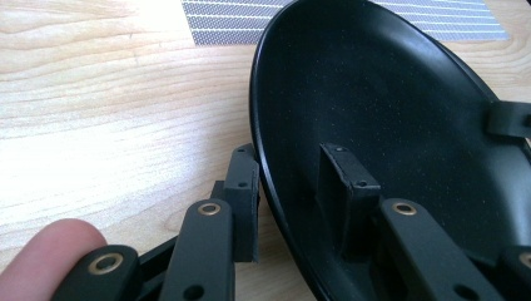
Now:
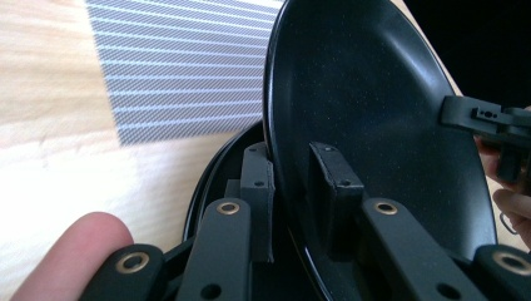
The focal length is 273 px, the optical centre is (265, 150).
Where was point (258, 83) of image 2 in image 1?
hidden
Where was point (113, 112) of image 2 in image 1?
[186, 17]
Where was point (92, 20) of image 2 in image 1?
out of view
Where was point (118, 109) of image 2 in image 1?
[190, 15]
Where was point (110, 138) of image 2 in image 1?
[186, 38]
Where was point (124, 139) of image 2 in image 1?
[198, 41]
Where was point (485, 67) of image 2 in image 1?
out of view
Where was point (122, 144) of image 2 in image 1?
[196, 44]
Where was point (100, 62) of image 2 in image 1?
out of view
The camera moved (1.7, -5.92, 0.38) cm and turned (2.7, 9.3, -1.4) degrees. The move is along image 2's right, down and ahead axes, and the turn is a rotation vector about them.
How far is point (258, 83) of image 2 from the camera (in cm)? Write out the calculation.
Same point in image 1: hidden, so can't triangulate
Depth ~ 25.5 cm
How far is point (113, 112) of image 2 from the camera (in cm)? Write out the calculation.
Same point in image 1: (186, 17)
Lens distortion: small
Corrected for the turn = (186, 17) rotated by (-2.7, -9.3, 1.4) degrees = (141, 23)
Shift in y = 23 - 112 = -89 px
Pixels from centre = 23 - 150 = -127 px
Depth = (focal length * move down - pixels from centre * move ahead) / shift = (273 * (-5.92) - (-127) * 0.38) / (-89) = (-1616.16 - (-48.26)) / (-89) = -1567.9 / (-89) = 17.6 cm
